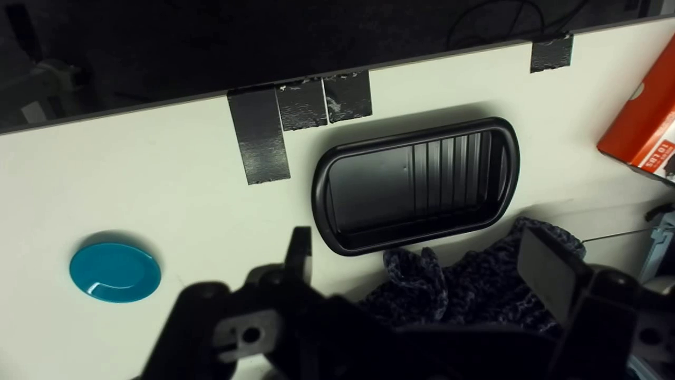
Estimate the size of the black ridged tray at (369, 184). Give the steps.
Real span ≈ 25.9 cm
Edge pixels: (312, 208), (519, 165)
Apparent span = √((519 - 312)² + (208 - 165)²) = 211 px
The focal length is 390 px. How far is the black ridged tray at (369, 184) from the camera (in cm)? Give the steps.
Distance from the camera = focal length · real span / apparent span = 390 · 25.9 / 211 = 47.9 cm
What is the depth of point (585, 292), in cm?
10.2
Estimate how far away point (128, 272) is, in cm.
47.2
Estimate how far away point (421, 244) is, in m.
0.54
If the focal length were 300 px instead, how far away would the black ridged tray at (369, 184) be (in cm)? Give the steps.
Distance from the camera = focal length · real span / apparent span = 300 · 25.9 / 211 = 36.8 cm
